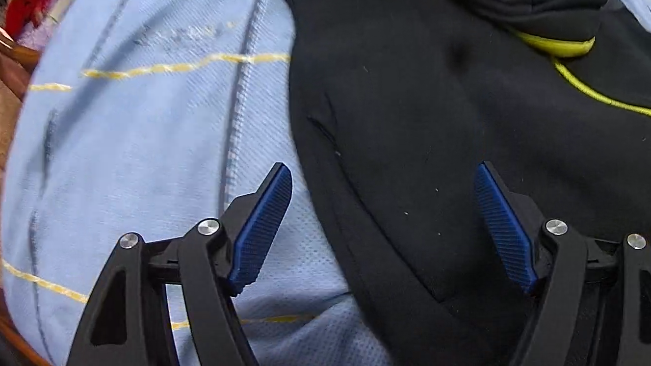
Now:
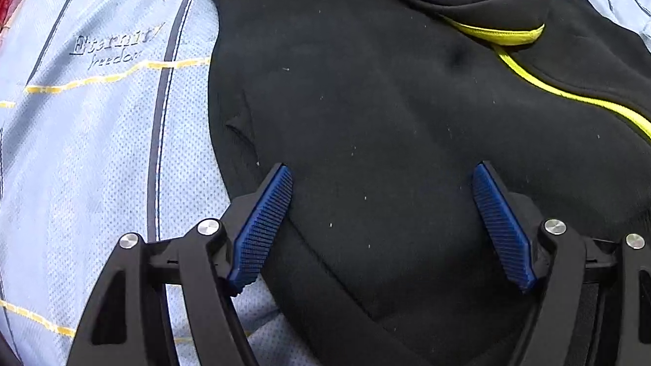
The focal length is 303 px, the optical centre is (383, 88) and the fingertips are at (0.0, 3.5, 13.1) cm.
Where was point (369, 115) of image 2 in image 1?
[438, 114]
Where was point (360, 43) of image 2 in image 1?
[431, 47]
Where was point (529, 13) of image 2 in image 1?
[581, 26]
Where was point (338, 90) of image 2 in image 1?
[410, 90]
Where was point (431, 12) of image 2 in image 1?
[495, 21]
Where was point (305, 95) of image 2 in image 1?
[383, 93]
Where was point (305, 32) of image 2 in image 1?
[378, 35]
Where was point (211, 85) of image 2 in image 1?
[291, 81]
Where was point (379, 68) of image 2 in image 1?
[448, 71]
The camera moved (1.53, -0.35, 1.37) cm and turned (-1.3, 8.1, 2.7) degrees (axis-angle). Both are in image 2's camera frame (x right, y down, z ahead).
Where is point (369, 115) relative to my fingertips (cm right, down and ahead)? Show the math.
Same point in image 1: (438, 114)
Lens distortion: too large to triangulate
Depth by eye ≈ 14.1 cm
Right of the camera = (x - centre x) · depth / focal length = (369 - 383) · 14.1 / 303 = -0.7 cm
Down from the camera = (y - centre y) · depth / focal length = (115 - 88) · 14.1 / 303 = 1.3 cm
Offset = (right, down, depth) - fingertips = (-0.7, 1.3, 14.1) - (0.0, 3.5, 13.1) = (-0.7, -2.2, 1.0) cm
Between the fingers? no
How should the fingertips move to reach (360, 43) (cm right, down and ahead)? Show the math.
Same point in image 1: (431, 47)
Lens distortion: small
Without the rotation = (431, 47) rotated by (1.3, -8.1, -2.7) degrees = (386, 39)
Shift in x = 386 - 360 = 26 px
Pixels from centre = 386 - 383 = 3 px
Depth = (focal length · move right - pixels from centre · move ahead) / shift = (303 · 1.53 - 3 · 1.37) / 26 = (463.59 - 4.11) / 26 = 459.48 / 26 = 17.7 cm
Right of the camera = (x - centre x) · depth / focal length = (360 - 383) · 17.7 / 303 = -1.3 cm
Down from the camera = (y - centre y) · depth / focal length = (43 - 88) · 17.7 / 303 = -2.6 cm
Offset = (right, down, depth) - fingertips = (-1.3, -2.6, 17.7) - (0.0, 3.5, 13.1) = (-1.3, -6.1, 4.6) cm
Between the fingers? no
